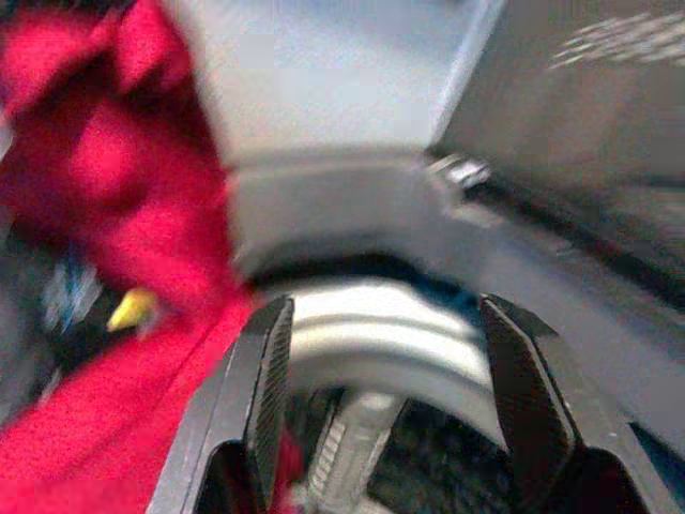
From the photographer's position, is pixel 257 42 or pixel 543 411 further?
pixel 257 42

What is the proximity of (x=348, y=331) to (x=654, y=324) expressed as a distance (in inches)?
9.27

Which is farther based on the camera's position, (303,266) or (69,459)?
(303,266)

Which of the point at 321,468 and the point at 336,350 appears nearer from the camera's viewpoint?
the point at 336,350

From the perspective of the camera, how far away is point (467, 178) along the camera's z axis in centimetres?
38.9

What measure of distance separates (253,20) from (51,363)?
374 millimetres

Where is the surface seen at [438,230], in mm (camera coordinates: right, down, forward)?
(88, -20, 394)

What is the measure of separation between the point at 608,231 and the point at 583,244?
0.02 m

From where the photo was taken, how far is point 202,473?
62mm

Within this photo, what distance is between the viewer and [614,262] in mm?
302

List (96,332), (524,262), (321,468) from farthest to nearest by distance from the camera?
(321,468)
(524,262)
(96,332)

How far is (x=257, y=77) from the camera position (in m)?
0.45

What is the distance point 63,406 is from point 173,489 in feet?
0.28

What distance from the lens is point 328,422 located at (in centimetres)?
48.1

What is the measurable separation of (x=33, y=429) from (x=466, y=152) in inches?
15.28

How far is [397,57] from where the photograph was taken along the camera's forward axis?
0.53 meters

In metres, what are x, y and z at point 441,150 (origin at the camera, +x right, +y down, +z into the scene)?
(0.099, -0.101, 0.429)

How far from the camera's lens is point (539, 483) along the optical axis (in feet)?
0.25

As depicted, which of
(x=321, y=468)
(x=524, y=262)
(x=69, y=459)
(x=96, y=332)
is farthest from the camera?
(x=321, y=468)

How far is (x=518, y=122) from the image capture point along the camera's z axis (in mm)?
375

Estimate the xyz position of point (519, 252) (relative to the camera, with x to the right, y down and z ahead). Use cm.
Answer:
(14.3, 0.0, 34.7)

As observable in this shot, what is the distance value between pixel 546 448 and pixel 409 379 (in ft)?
1.24

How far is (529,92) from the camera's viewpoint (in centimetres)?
36.4
